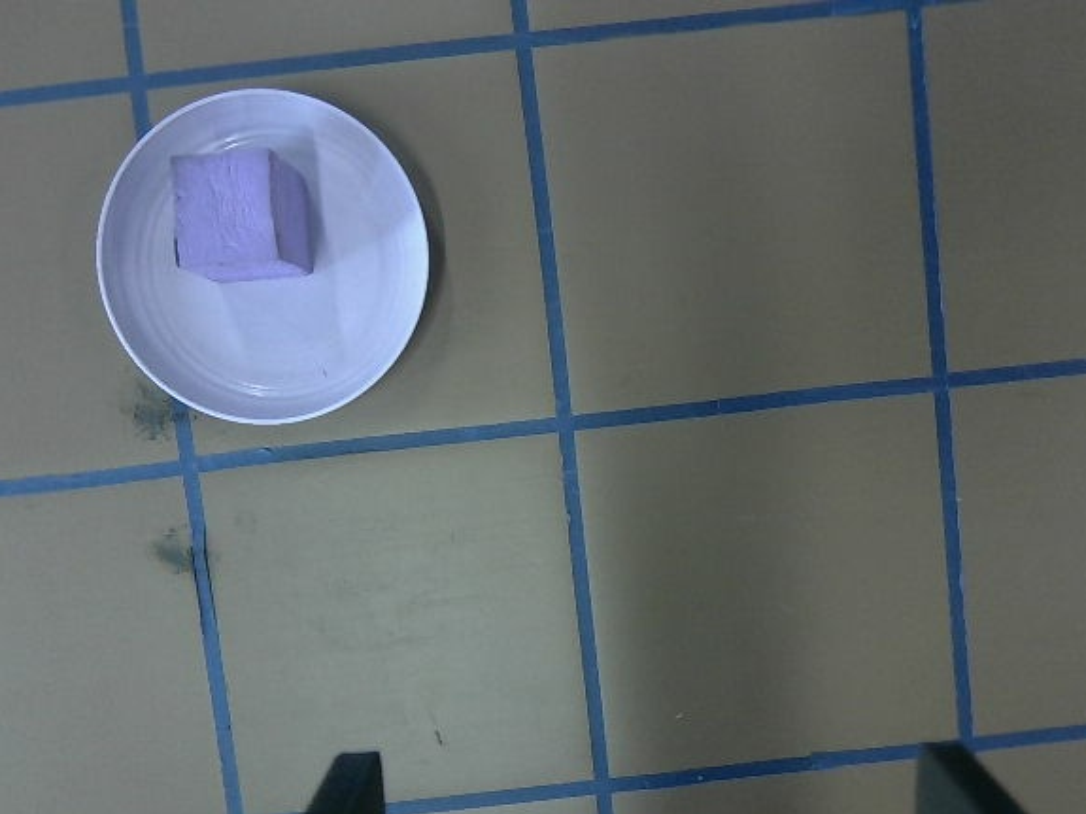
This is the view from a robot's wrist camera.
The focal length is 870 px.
How wide is the plate, so I know how far to open the claw, in centimeters?
19.6 centimetres
Need depth of the plate from the camera. Answer in centimeters.
54.4 centimetres
Give the depth of the purple block relative to the camera. Answer in centimeters.
47.8 centimetres
